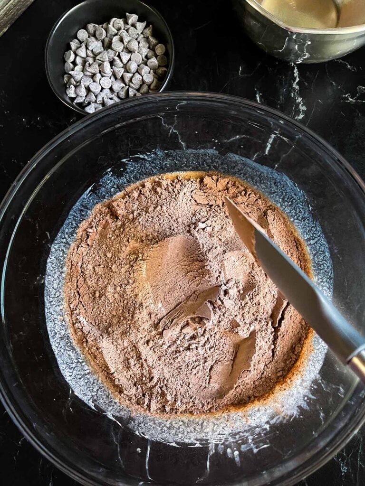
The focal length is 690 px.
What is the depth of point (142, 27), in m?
0.517
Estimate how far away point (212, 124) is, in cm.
50.5
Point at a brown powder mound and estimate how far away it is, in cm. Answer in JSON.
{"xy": [181, 296], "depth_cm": 46.6}
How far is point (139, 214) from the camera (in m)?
0.487
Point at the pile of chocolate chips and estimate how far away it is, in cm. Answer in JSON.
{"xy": [113, 63], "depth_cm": 51.0}
